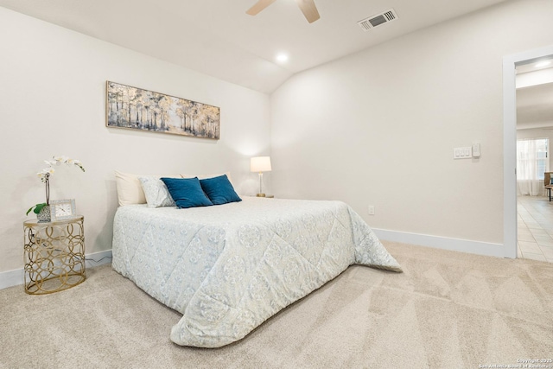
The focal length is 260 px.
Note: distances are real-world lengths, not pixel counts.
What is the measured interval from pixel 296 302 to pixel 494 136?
8.56ft

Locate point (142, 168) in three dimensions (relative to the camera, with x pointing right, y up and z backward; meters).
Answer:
(-1.54, 0.18, -2.99)

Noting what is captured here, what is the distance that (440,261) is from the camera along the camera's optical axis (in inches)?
101

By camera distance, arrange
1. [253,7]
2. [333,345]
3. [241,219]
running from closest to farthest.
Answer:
[333,345]
[241,219]
[253,7]

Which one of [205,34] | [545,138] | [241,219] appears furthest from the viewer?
[545,138]

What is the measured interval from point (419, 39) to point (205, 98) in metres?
2.79

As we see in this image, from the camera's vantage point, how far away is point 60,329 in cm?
151

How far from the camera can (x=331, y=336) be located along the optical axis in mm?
1396

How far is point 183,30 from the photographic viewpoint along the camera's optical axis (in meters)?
2.92

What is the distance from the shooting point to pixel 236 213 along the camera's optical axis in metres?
2.01

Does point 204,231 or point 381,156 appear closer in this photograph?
point 204,231

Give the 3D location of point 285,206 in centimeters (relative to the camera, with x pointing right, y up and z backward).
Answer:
(8, -19, -224)

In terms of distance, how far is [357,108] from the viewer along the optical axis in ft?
11.9

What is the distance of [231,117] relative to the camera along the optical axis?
13.1ft

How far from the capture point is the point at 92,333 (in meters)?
1.47

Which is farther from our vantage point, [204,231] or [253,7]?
[253,7]

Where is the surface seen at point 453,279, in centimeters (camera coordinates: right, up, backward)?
(144, -78, -213)

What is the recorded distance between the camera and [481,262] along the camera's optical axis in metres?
2.52

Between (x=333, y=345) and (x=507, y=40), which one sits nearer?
(x=333, y=345)

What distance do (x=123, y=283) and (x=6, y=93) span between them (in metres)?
1.86

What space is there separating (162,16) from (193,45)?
19.3 inches

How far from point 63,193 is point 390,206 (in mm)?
3620

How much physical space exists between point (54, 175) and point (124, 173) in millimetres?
566
